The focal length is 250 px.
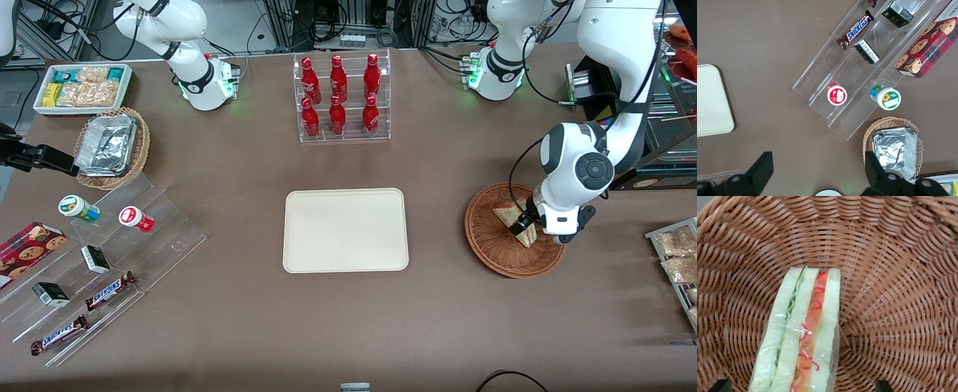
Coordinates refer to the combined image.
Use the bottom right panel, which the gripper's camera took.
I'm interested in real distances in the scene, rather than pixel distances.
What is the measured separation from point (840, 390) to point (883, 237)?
15.3cm

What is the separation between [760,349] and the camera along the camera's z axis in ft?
0.543

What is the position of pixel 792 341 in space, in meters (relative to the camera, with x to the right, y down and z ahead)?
(-0.024, 0.033, 0.167)

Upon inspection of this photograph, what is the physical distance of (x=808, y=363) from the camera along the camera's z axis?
159 mm

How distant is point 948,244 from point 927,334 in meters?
0.083

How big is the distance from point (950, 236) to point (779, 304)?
138 mm

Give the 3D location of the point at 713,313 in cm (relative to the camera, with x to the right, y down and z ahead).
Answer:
(-11.1, 1.9, 23.6)

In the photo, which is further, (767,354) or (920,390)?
(920,390)

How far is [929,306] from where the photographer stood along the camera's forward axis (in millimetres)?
223

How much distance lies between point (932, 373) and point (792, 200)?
0.205 metres

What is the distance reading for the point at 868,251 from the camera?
223 mm

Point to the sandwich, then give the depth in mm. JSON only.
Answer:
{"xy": [799, 365], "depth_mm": 158}

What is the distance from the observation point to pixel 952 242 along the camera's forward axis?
7.37 inches

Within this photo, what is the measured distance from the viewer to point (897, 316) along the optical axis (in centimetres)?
22.6

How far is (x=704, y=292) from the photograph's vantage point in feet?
0.726

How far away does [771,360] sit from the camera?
15.9 centimetres

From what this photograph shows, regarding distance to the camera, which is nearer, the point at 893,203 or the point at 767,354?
the point at 767,354

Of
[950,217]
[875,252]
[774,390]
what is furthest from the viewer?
[875,252]
